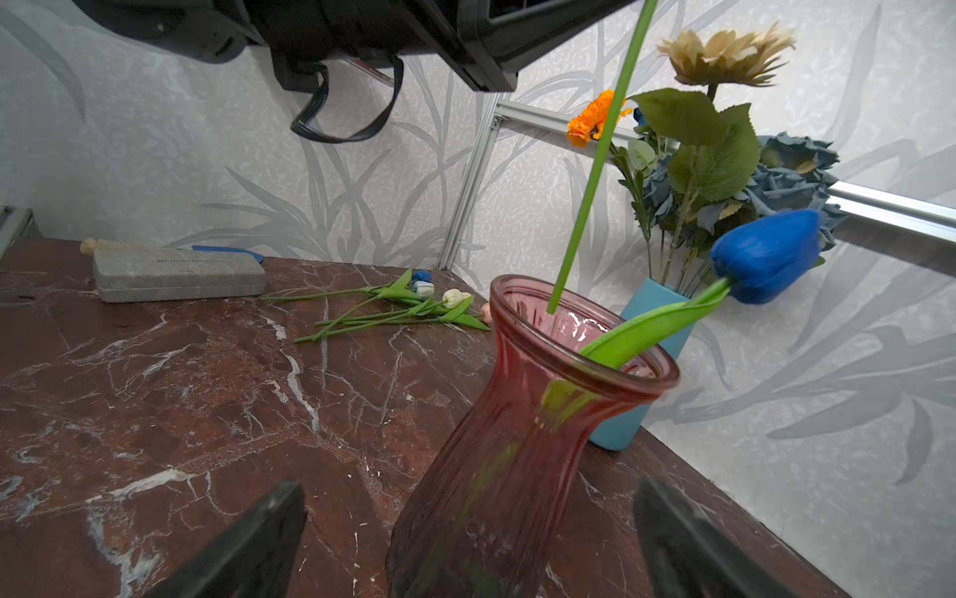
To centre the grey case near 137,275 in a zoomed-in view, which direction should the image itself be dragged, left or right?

right

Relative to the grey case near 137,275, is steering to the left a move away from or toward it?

toward

